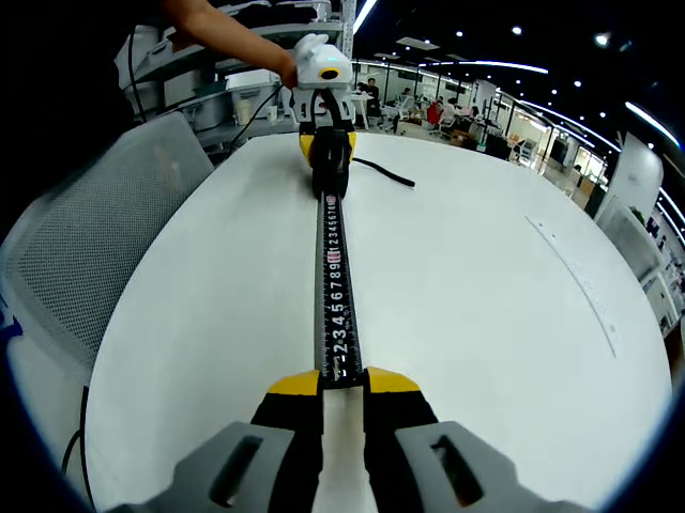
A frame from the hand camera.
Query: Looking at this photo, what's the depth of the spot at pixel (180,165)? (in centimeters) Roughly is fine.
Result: 28 cm.
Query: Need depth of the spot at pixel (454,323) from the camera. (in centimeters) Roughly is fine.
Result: 16 cm.
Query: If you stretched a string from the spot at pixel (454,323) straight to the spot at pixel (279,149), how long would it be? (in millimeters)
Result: 473 mm.
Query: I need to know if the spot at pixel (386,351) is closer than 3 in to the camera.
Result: No.
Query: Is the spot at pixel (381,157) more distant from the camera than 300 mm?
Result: Yes.
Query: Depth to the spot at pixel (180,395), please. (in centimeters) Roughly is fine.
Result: 10 cm.
